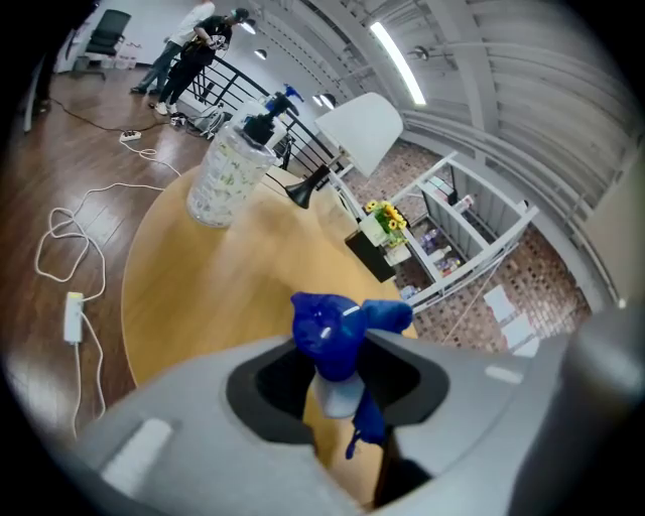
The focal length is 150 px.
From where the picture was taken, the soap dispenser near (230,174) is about 13 cm away.
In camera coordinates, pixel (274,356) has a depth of 6 cm.
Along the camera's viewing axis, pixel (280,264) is 23 cm out.
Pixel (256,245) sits 22 cm from the camera.
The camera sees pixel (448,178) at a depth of 164 cm.
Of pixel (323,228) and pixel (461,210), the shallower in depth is pixel (323,228).
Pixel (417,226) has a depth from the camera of 174 cm.
